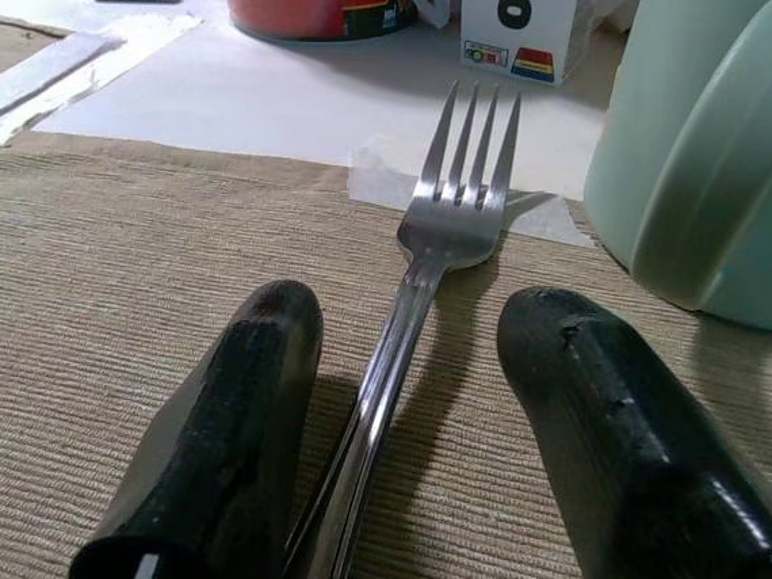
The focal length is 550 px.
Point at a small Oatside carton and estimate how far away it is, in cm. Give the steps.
Position in the image: (528, 0)
Opposite edges: (462, 16), (592, 16)
Span in pixels = 592 - 462 = 130 px
True span ~ 5.1 cm
Distance = focal length * true span / span in pixels = 550 * 5.1 / 130 = 21.6 cm
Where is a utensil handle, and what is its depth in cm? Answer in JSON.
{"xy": [324, 536], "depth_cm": 8.9}
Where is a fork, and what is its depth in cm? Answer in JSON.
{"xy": [451, 224], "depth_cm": 14.2}
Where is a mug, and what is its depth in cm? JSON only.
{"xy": [695, 181], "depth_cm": 8.3}
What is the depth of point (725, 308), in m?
0.112
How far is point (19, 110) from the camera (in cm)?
20.4
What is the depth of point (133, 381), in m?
0.109
